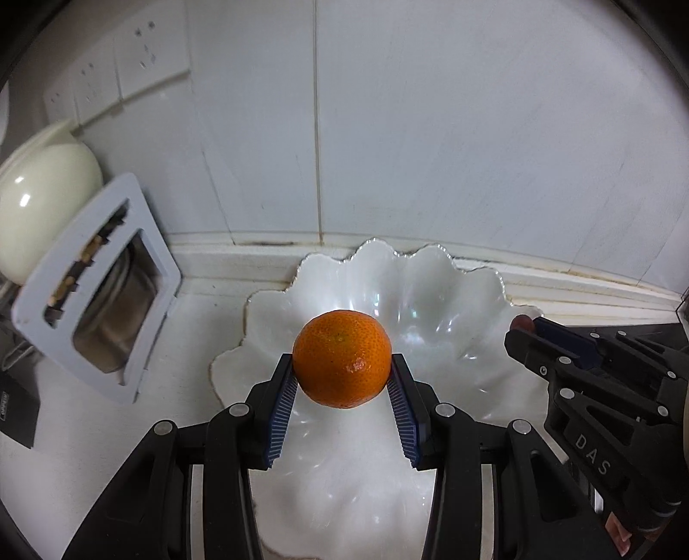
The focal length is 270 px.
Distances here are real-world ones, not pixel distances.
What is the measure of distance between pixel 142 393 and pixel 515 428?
1.027ft

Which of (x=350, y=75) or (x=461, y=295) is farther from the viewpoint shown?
(x=461, y=295)

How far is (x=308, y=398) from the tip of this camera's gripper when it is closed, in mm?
97

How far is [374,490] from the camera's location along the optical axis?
0.537 ft

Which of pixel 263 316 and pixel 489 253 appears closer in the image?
pixel 263 316

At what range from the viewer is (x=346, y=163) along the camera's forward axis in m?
0.208

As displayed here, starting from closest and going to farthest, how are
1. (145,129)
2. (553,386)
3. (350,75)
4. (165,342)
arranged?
(553,386) < (350,75) < (145,129) < (165,342)

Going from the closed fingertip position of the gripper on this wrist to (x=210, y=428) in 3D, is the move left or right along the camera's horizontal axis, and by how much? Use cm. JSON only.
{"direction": "left", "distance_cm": 3.9}

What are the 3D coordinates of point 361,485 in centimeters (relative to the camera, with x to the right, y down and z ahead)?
(1.6, 15.0, 16.6)

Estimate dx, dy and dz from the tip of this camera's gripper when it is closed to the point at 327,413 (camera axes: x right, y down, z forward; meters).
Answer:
(-0.011, 0.066, 0.074)

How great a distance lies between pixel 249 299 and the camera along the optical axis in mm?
197

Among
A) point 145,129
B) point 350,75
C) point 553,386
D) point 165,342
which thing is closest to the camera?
point 553,386

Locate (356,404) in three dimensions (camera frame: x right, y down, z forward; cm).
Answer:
(0.6, 4.6, 10.2)

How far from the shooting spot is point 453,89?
143 millimetres

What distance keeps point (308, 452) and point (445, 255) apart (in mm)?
215

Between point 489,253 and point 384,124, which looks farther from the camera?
point 489,253

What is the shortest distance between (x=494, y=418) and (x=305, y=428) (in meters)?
0.170

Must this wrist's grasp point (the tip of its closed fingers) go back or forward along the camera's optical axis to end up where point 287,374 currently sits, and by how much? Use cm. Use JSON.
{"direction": "back", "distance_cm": 3.0}

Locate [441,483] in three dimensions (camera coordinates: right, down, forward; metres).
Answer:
(0.025, 0.048, 0.051)

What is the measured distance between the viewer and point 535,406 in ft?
0.562

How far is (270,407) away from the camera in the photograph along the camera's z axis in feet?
0.262

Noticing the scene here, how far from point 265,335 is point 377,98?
0.672ft

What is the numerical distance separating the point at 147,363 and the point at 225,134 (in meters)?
0.252

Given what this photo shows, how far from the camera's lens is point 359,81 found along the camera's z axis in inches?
5.92

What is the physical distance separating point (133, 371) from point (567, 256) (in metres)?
0.527

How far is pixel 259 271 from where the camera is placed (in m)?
0.297

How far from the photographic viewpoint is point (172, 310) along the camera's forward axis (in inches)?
10.98
